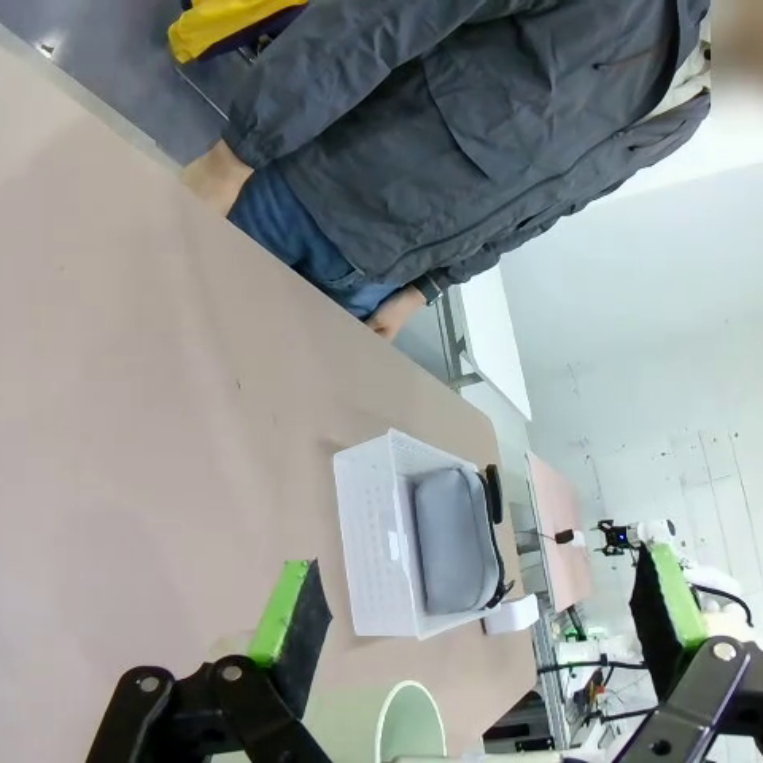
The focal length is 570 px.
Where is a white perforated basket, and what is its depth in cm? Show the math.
Position in the image: (377, 472)
Edge pixels: (401, 433), (419, 638)
Size in pixels = sqrt((419 - 401)^2 + (638 - 433)^2) = 206 px
Real size ≈ 21.0 cm
Distance = focal length * real size / size in pixels = 570 * 21.0 / 206 = 58.1 cm
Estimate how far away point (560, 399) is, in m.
3.96
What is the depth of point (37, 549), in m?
0.26
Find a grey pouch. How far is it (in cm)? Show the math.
Position in the image: (458, 504)
Edge pixels: (453, 468), (469, 611)
Size in pixels = sqrt((469 - 453)^2 + (611 - 468)^2) = 144 px
Real size ≈ 18.6 cm
Distance = focal length * real size / size in pixels = 570 * 18.6 / 144 = 73.6 cm
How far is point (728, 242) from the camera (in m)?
2.89
